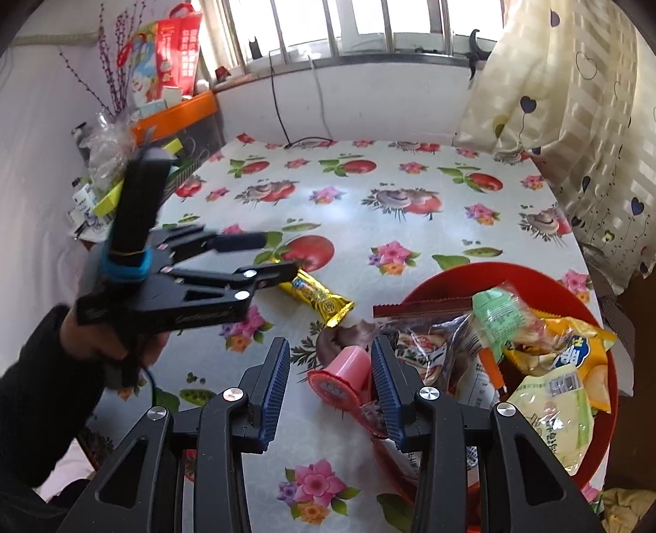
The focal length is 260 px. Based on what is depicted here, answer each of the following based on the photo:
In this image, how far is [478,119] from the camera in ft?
1.475

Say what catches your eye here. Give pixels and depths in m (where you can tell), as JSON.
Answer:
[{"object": "bowl", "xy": [458, 275], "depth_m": 0.205}, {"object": "curtain", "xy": [586, 113]}, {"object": "small pink cup", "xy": [342, 376], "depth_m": 0.172}, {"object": "cluttered orange shelf", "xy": [176, 113], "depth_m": 0.541}, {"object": "table", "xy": [351, 198], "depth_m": 0.400}]

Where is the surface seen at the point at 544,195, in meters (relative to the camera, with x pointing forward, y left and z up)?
(0.328, -0.375, 0.128)

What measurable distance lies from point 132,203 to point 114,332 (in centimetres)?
8.5

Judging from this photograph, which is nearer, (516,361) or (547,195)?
(516,361)

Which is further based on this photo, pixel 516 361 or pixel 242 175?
pixel 242 175

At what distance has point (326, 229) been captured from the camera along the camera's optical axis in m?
0.354

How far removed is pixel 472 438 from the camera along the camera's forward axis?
0.060 metres

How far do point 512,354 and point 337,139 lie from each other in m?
0.671

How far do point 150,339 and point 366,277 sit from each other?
221 millimetres

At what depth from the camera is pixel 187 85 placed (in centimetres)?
56.2

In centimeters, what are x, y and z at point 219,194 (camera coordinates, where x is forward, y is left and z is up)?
(49.6, 22.4, 15.0)

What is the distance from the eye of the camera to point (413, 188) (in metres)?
0.400

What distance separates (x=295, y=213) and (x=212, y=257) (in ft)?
0.460

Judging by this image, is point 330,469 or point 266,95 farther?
point 266,95

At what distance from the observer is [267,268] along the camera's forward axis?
0.199m

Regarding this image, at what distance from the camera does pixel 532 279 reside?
0.187 metres

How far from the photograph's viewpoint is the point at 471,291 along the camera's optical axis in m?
0.211
